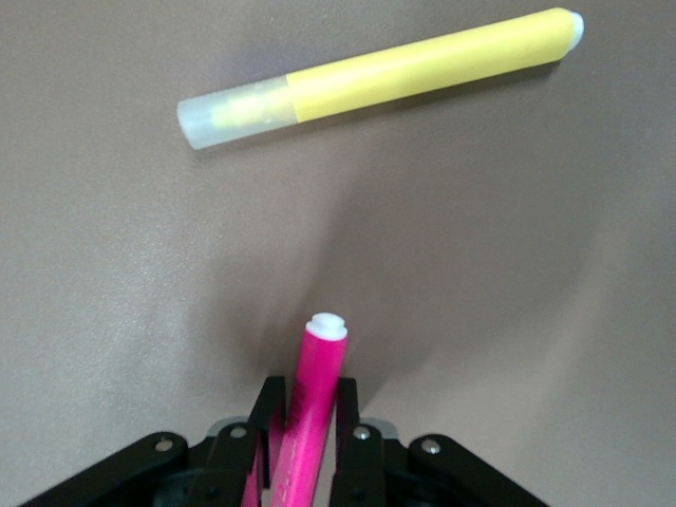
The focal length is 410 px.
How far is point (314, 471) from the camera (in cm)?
15.3
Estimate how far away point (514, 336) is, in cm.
16.0
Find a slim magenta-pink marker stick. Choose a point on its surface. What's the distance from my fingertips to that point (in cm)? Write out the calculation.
Where the fingertips would meet: at (313, 403), depth ≈ 16.4 cm
Slim magenta-pink marker stick: at (311, 406), depth ≈ 14.6 cm
Ahead = object depth - fingertip depth = 14.6 - 16.4 = -1.8 cm
Right of the fingertips ≈ 0.0 cm
Down from the fingertips ≈ -0.6 cm
Total distance = √(ahead² + right² + down²) = √((-1.8)² + 0.0² + (-0.6)²) = 1.9 cm
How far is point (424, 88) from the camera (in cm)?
13.3
